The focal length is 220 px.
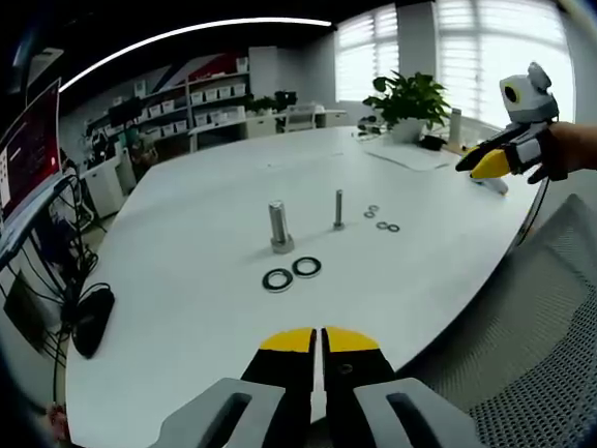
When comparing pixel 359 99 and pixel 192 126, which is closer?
pixel 359 99

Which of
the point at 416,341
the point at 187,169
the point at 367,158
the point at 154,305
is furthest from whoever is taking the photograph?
the point at 187,169

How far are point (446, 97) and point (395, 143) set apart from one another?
1914 millimetres

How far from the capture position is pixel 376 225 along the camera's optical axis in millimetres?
334

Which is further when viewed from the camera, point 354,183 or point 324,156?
point 324,156

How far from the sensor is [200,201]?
471 millimetres

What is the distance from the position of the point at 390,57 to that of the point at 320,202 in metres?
3.471

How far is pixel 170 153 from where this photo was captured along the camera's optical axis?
4219 mm

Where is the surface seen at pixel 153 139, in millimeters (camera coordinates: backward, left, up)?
(-3919, 3319, 1935)

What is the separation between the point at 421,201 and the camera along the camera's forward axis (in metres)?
0.392

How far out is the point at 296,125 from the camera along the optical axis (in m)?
3.015

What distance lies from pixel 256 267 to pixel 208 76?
217.94 inches

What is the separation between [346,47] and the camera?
3132 millimetres

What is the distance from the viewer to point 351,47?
3.020m

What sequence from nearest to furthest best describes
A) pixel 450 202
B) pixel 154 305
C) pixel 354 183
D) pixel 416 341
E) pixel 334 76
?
pixel 416 341 → pixel 154 305 → pixel 450 202 → pixel 354 183 → pixel 334 76

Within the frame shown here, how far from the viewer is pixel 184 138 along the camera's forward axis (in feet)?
13.920

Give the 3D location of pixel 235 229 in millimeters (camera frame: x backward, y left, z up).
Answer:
(-355, 105, -8)

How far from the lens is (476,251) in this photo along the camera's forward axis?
0.250m

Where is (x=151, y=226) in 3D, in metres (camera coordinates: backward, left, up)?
(-0.397, 0.318, -0.002)

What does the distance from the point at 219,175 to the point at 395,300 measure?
1.880ft

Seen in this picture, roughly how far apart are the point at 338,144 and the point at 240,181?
1.564ft

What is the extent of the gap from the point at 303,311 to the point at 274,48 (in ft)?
19.556
